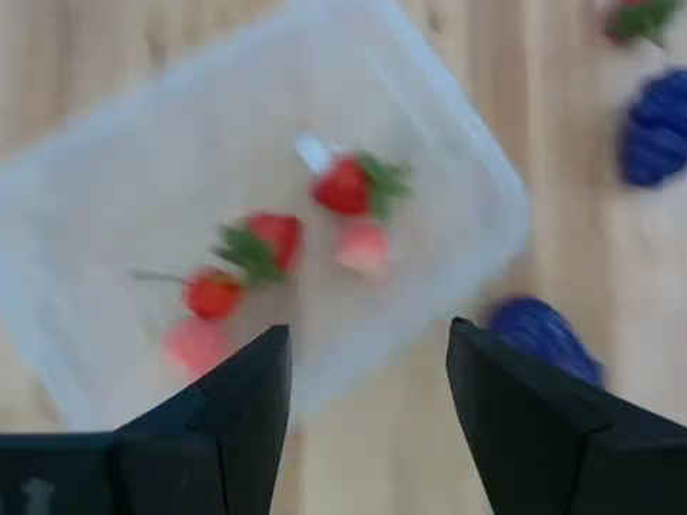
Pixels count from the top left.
Operator: Could a parallel gripper set to 1.3 cm close around the small strawberry at (362, 255)? Write 1 for yes and 0 for no.
Robot: 0
Operator: Report the depth value at the small strawberry at (362, 255). (Unit: centimeters) Use a full sentence.
Robot: The camera is separated from the small strawberry at (362, 255) by 22.0 cm.
